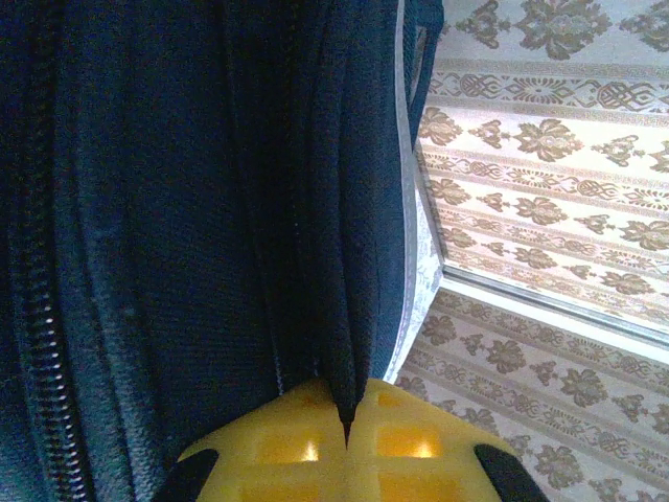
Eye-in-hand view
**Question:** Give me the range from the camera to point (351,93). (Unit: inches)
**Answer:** 3.7 in

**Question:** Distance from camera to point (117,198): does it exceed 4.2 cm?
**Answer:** Yes

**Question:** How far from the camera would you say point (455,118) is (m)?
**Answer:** 0.499 m

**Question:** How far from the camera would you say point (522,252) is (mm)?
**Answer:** 691 mm

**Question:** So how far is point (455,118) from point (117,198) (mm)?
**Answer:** 486 mm

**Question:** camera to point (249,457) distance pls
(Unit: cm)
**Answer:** 6.7 cm

